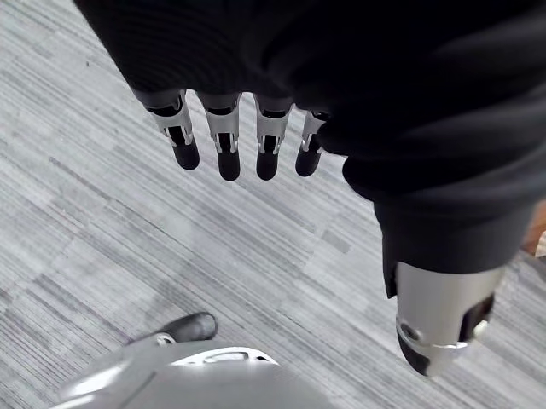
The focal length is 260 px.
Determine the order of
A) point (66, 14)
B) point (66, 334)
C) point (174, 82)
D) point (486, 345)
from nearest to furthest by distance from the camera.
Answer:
point (174, 82) < point (66, 334) < point (486, 345) < point (66, 14)

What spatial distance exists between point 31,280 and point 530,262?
113.4 centimetres

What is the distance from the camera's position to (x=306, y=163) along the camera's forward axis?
16.1cm

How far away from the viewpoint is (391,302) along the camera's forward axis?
57.0cm

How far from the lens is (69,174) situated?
553 mm

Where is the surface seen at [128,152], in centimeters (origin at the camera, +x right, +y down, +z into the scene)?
(-34.4, -13.6, 58.7)

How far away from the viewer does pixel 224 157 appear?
16.8 centimetres

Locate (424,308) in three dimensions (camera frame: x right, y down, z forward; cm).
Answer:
(3.6, 2.4, 6.4)

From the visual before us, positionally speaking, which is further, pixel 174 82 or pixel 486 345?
pixel 486 345

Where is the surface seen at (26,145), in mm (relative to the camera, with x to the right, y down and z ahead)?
(-552, -147, 556)

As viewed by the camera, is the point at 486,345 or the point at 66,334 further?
the point at 486,345

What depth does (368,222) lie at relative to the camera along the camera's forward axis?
2.036ft

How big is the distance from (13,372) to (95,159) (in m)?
0.423

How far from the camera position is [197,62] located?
0.221ft

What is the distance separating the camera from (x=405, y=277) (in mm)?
63

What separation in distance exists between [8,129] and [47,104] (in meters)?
0.097

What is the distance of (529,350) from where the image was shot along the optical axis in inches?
23.28

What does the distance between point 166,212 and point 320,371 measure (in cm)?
45.4

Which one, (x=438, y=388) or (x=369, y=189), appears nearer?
(x=369, y=189)

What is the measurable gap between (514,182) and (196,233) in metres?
0.558

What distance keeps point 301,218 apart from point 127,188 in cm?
39.0

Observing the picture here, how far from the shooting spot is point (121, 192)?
55.8cm

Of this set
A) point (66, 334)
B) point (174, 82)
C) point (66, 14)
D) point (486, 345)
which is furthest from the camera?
point (66, 14)
